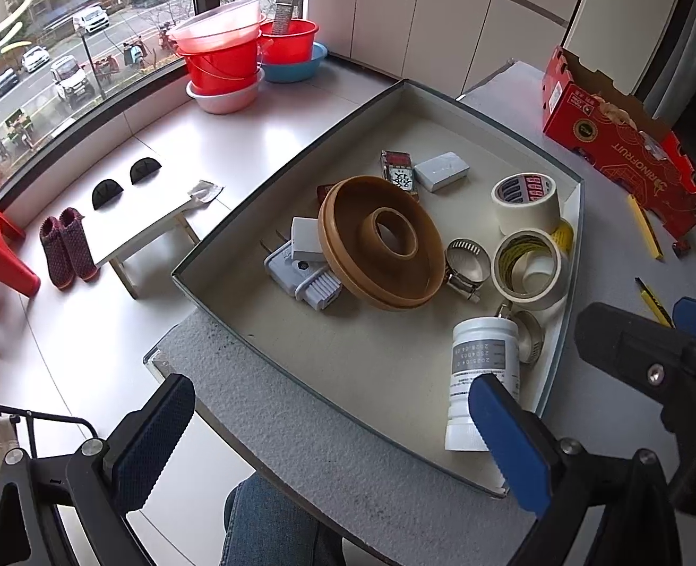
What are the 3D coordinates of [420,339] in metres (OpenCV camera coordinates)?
(0.043, 0.033, 0.189)

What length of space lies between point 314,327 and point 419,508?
0.12 meters

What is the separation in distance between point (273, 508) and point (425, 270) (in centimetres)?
26.4

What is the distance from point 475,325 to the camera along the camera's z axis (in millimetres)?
161

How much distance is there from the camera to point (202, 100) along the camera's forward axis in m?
1.05

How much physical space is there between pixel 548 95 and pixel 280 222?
1.474ft

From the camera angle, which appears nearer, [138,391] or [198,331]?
[198,331]

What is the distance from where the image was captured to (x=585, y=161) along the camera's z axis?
0.33 metres

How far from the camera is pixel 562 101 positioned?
291 millimetres

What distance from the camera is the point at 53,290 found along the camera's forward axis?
2.312 ft

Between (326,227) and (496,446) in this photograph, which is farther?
(326,227)

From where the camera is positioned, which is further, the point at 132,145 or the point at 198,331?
the point at 132,145

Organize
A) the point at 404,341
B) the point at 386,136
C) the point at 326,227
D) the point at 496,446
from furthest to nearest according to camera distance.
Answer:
the point at 386,136 → the point at 404,341 → the point at 326,227 → the point at 496,446

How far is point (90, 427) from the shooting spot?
0.55m

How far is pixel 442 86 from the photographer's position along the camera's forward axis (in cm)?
116.5

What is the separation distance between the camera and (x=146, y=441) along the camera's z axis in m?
0.07

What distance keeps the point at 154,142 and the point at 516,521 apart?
1.43 metres

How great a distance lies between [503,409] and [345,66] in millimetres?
1718

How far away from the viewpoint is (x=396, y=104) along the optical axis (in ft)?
0.96

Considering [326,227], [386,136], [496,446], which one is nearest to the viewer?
[496,446]

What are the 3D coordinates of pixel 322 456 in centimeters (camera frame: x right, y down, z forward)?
(-1.3, 9.2, 15.5)

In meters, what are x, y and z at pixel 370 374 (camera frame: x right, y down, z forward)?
(0.013, 0.051, 0.177)

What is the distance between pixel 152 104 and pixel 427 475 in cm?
150.3
